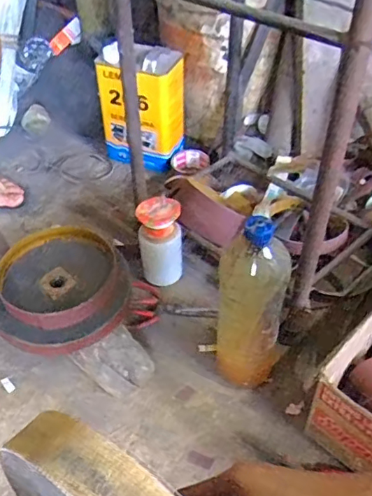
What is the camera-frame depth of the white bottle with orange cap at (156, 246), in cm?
85.3
